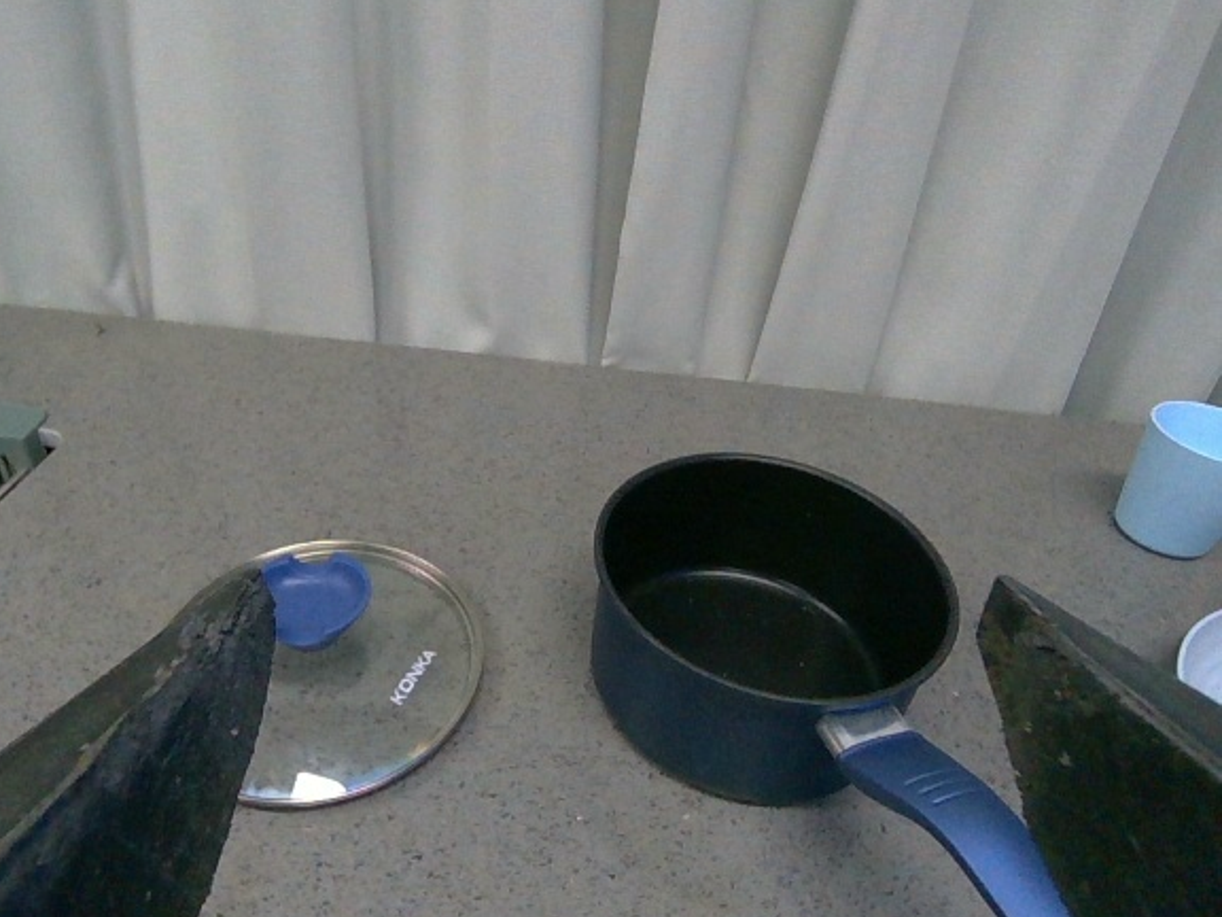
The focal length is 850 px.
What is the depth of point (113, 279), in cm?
73.6
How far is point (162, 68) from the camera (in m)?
0.626
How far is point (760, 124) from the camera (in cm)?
61.2
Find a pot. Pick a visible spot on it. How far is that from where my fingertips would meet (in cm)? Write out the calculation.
Where the fingertips would meet: at (628, 600), depth ≈ 10.2 cm
Pot: at (777, 614), depth ≈ 48.3 cm
Forward = object depth − fingertip depth = 48.3 − 10.2 = 38.1 cm
Right of the fingertips ≈ 12.4 cm
Down from the fingertips ≈ 7.7 cm
Straight-line distance = √(forward² + right² + down²) = √(38.1² + 12.4² + 7.7²) = 40.8 cm
